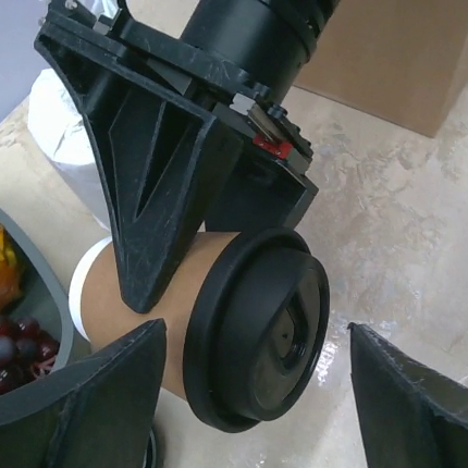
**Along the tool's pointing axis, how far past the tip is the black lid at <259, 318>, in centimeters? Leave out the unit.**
0.6

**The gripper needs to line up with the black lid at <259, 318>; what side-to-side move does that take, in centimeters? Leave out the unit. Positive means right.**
+0.1

